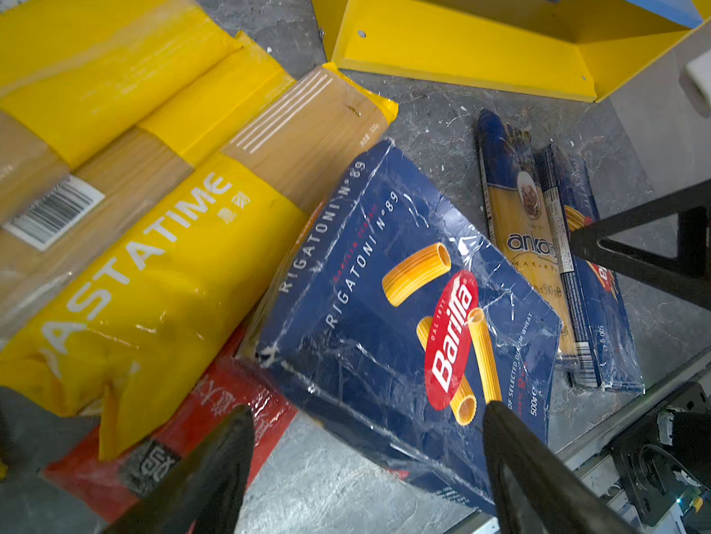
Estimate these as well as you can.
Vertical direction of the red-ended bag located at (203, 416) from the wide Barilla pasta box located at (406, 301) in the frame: down
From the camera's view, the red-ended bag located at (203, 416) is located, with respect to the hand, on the left.
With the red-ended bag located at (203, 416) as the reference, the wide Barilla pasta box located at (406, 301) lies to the right in the picture.
